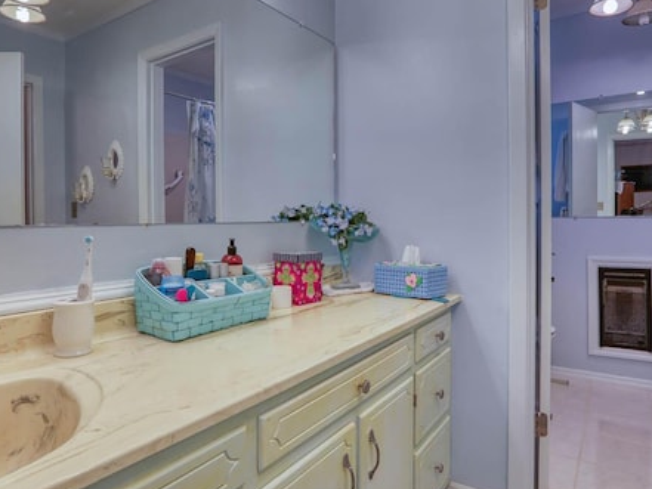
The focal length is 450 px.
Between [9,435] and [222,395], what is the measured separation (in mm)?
405

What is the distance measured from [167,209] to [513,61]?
1320 millimetres

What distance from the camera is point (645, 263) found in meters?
2.84

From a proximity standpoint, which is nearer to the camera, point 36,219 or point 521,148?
point 36,219

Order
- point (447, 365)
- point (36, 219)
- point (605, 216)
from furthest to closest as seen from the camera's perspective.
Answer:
point (605, 216), point (447, 365), point (36, 219)

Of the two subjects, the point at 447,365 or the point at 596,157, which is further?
the point at 596,157

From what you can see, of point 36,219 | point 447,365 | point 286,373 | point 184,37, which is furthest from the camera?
point 447,365

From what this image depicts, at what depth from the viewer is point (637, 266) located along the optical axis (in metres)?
2.87

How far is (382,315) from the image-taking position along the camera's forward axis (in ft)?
4.69

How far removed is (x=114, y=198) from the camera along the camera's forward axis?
49.8 inches

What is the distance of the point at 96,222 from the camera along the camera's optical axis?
48.4 inches

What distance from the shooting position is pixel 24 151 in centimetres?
109

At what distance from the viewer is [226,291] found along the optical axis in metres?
1.34

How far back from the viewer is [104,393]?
2.69 ft

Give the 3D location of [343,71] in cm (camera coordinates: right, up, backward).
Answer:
(8, 80, -203)

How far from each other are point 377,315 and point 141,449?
0.90 meters

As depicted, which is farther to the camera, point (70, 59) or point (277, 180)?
point (277, 180)

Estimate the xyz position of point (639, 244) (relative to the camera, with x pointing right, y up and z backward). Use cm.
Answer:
(202, 0, -285)

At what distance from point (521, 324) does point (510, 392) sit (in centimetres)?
26

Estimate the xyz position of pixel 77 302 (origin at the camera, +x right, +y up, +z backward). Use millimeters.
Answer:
(-556, -127, -1036)

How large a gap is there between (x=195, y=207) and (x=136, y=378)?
74cm

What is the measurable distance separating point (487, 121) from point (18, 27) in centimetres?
148

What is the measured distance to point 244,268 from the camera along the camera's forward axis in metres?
1.50
